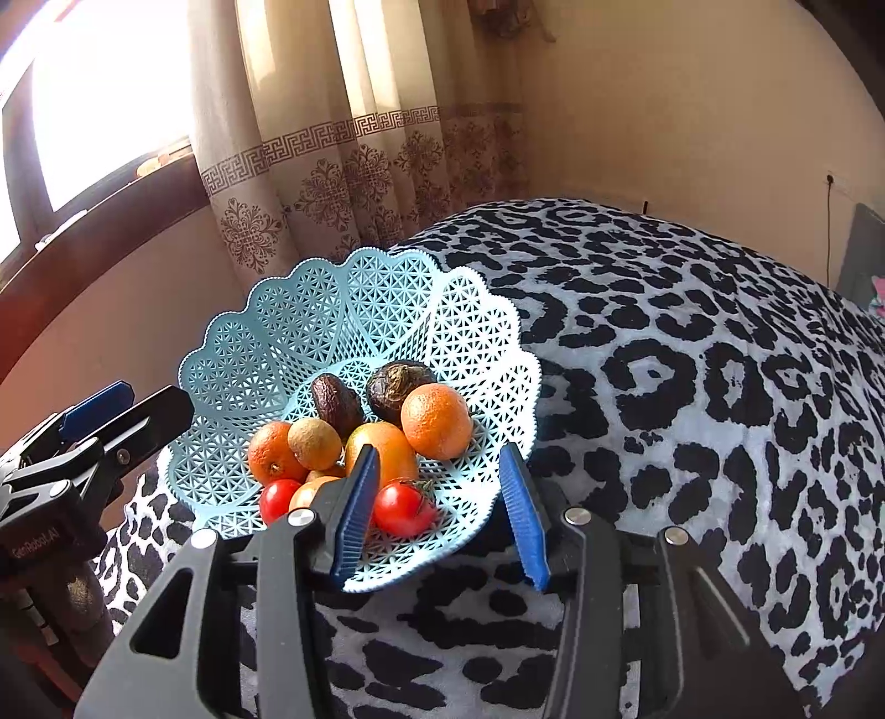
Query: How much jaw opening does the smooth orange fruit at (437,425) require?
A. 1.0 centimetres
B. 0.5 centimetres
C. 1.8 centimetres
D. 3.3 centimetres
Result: D
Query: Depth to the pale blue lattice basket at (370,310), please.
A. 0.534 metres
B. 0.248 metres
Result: B
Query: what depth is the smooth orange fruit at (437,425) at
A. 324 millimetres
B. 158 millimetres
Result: B
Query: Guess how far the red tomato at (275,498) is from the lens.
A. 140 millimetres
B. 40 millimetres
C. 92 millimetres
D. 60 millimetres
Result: A
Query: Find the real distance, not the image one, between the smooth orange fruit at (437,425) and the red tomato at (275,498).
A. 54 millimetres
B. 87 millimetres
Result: B
